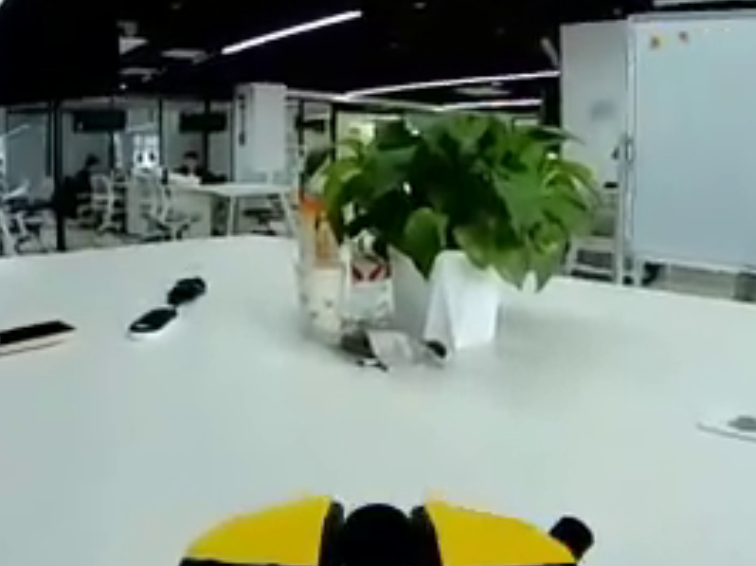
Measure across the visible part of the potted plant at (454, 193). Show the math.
Actual size: about 24.6 cm
Edge pixels: (403, 123), (523, 285)
Size in the image = sqrt((523 - 403)^2 + (285 - 123)^2) = 202 px
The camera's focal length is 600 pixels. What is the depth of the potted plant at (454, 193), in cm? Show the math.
Distance from the camera = focal length * actual size / size in the image = 600 * 24.6 / 202 = 73.1 cm
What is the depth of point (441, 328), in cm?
74.5
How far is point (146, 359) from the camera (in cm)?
69.4
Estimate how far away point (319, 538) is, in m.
0.088
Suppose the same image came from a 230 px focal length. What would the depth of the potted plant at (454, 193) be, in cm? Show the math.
Distance from the camera = focal length * actual size / size in the image = 230 * 24.6 / 202 = 28.0 cm
